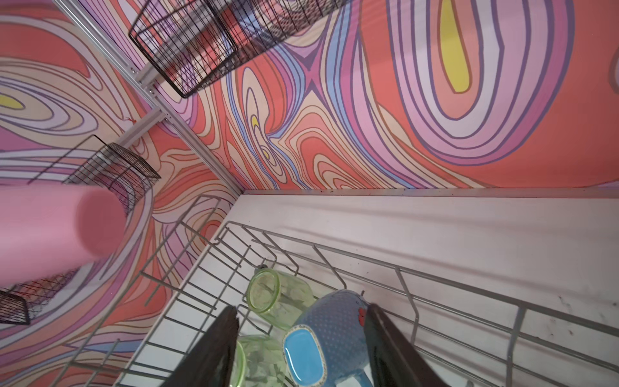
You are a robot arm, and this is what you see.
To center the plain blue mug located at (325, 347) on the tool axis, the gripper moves 2.8 cm right and 12.2 cm down.
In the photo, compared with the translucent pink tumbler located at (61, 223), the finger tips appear lower.
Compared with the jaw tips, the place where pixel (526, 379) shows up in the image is lower.
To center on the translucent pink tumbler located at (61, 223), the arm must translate left.
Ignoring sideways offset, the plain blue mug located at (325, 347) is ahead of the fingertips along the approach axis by 5.7 cm.
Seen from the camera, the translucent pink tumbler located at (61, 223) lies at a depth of 16.3 cm.
